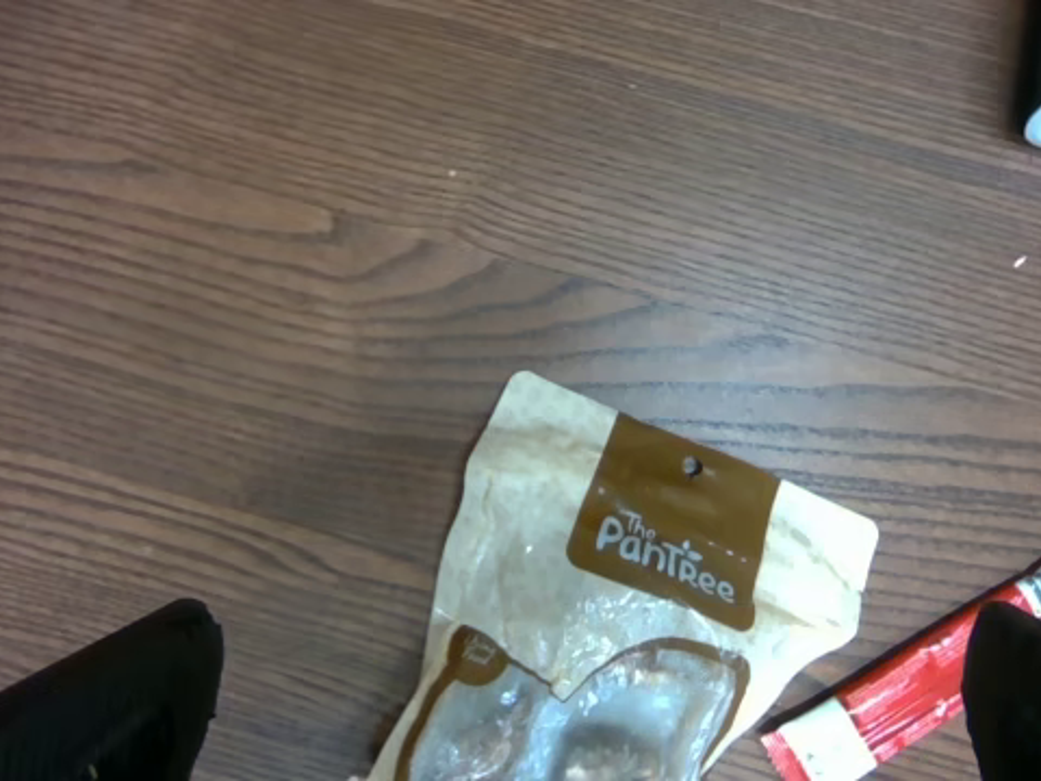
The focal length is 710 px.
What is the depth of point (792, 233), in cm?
28.9
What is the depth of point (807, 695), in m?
0.273
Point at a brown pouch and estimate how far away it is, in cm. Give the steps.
Pixel: (634, 597)
Edge pixels: (439, 573), (783, 686)
Size in pixels = sqrt((783 - 439)**2 + (686 - 573)**2) = 362 px
True size ~ 13.5 cm
Distance = focal length * true size / size in pixels = 710 * 13.5 / 362 = 26.5 cm
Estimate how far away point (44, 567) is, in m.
0.270
